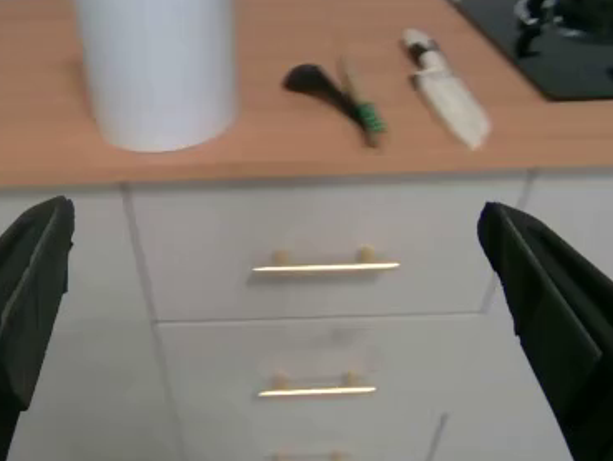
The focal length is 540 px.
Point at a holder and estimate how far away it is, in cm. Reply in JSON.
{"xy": [146, 32], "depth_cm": 40.3}
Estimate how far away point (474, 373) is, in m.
0.677
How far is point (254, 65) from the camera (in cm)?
60.0
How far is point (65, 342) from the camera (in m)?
0.624
